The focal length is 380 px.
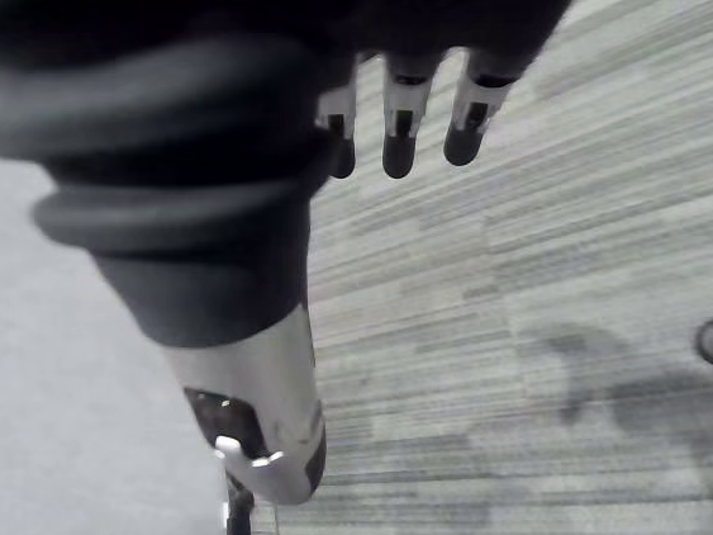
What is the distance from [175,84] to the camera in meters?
0.039

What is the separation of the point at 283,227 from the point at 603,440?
23.84 inches

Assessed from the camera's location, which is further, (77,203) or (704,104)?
(704,104)

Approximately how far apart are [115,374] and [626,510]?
0.760 metres

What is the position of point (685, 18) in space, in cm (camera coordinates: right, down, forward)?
(47.2, -35.7, 54.4)

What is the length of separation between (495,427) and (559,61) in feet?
1.889

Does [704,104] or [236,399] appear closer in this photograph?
[236,399]

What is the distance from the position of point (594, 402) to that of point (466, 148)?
0.492 metres

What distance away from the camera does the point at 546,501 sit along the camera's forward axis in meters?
0.517

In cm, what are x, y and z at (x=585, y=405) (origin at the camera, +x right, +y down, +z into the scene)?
(30.8, 18.5, 51.7)

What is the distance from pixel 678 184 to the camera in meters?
0.513

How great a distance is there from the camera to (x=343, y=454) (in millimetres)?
664

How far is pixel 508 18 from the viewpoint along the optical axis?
2.15 inches

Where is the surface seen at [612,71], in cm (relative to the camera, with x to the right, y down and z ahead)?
(38.1, -29.2, 57.4)

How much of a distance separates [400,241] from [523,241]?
0.658 feet

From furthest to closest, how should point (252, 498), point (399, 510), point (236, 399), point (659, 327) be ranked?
point (252, 498) > point (399, 510) > point (659, 327) > point (236, 399)

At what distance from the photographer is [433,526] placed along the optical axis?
0.575 metres

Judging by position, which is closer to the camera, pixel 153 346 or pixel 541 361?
pixel 541 361

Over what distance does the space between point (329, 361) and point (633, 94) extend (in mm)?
638

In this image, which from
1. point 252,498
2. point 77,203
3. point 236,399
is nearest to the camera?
point 77,203

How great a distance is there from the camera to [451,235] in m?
0.642

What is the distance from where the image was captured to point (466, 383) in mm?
588

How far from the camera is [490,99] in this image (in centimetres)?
10.8
